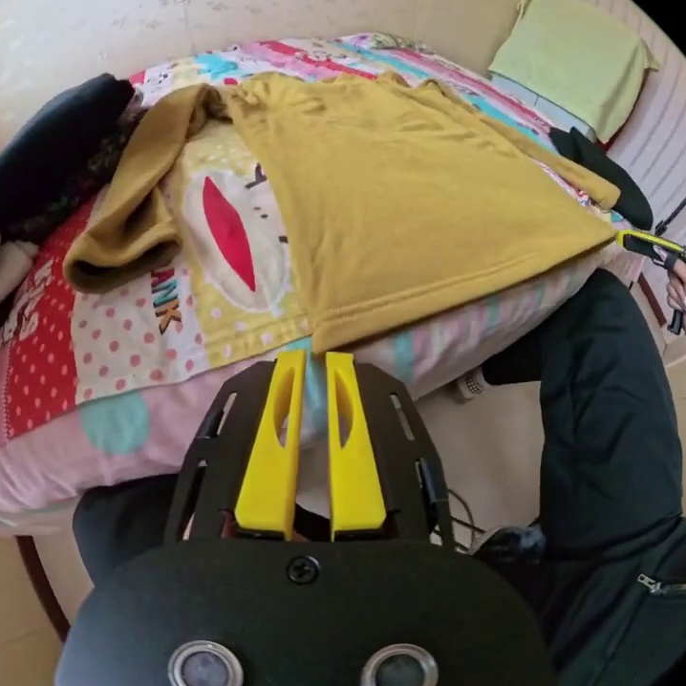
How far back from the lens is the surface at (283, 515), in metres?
0.058 m, roughly.

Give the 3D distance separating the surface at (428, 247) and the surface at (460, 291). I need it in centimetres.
The distance is about 4.8 cm.

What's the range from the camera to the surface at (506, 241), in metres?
I'd estimate 0.246 m.

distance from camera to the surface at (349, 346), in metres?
It's roughly 0.196 m from the lens.

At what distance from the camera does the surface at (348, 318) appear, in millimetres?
I'd estimate 191 mm.

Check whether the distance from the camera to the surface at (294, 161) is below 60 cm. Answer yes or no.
yes

